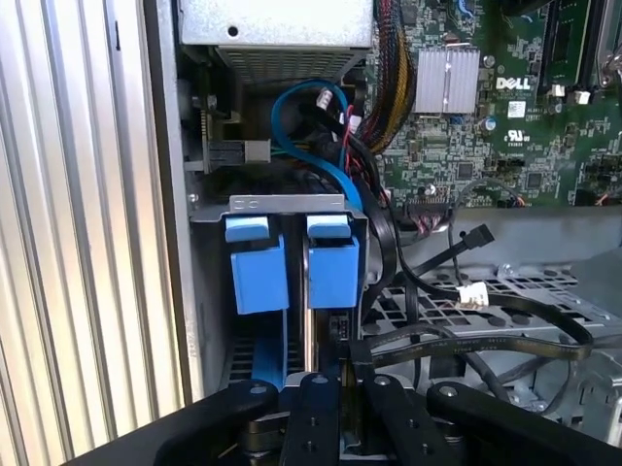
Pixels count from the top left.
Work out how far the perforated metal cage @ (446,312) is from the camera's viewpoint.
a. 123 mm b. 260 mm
b.
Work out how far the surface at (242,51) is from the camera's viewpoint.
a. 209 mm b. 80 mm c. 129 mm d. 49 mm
c.
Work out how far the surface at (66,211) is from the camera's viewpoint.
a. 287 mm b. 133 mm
a.
